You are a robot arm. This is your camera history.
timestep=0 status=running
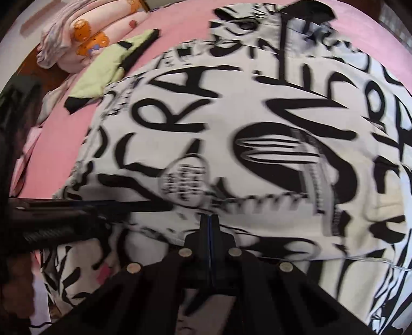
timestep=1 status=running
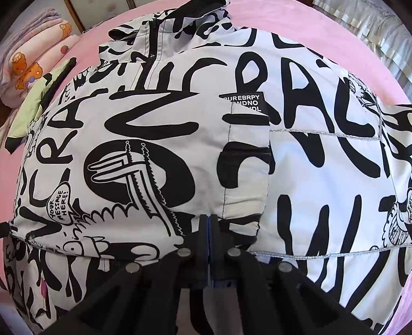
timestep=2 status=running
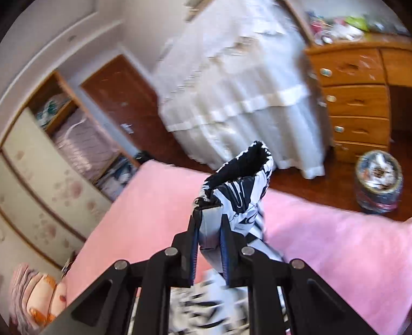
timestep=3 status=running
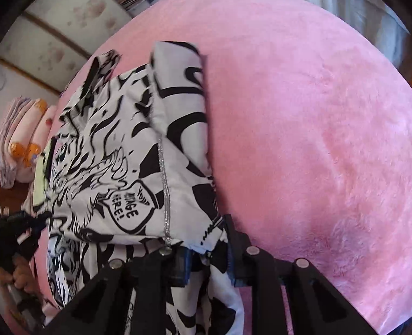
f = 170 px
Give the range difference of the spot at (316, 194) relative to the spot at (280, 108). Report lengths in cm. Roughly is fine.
-3 cm

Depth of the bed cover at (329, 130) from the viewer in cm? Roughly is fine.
12 cm

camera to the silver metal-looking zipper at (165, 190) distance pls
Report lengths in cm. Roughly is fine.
11 cm

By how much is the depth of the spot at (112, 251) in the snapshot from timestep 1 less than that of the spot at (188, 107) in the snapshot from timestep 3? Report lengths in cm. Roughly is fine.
3 cm

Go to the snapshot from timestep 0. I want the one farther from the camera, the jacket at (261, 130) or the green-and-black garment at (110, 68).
the green-and-black garment

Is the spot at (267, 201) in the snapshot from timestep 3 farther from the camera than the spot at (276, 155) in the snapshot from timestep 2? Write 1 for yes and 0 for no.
0

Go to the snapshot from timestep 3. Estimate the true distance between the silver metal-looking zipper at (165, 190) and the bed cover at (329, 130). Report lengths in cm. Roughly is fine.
15 cm

